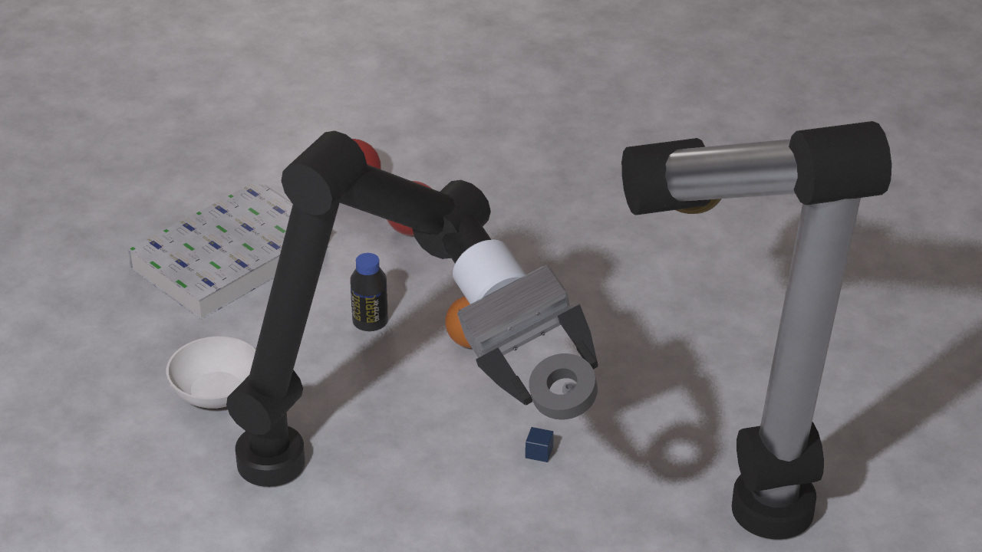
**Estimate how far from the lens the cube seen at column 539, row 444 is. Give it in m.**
2.38 m

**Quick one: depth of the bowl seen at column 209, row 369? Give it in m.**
2.52 m

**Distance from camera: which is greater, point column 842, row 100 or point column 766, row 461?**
point column 842, row 100

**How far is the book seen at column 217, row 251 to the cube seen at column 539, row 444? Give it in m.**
0.56 m

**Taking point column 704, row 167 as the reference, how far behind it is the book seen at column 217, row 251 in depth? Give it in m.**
0.61 m

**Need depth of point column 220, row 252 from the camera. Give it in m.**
2.66 m

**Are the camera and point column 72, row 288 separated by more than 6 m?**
no

